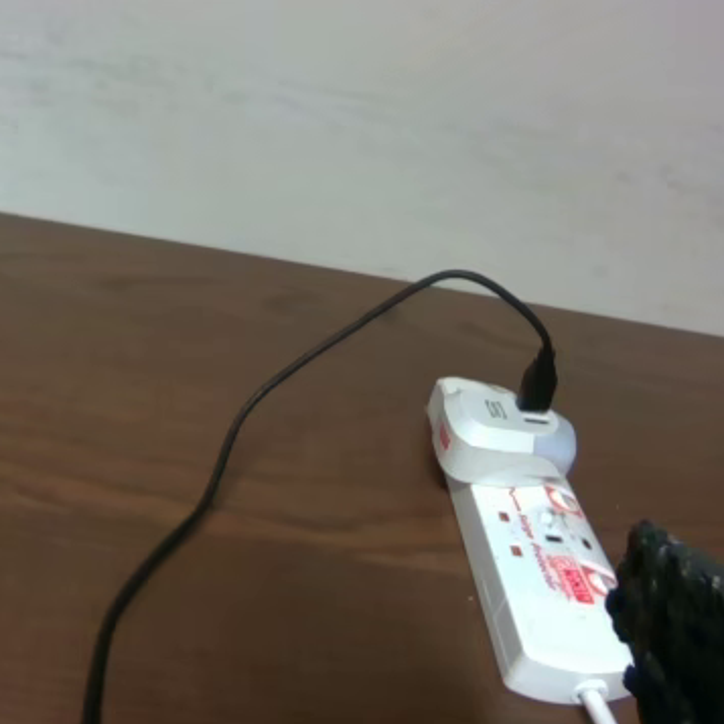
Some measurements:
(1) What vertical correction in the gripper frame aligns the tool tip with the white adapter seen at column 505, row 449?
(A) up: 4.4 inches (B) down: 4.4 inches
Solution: B
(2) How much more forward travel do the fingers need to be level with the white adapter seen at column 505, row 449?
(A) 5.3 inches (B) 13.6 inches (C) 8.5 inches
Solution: C
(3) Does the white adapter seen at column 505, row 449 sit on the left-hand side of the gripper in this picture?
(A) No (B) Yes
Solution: A
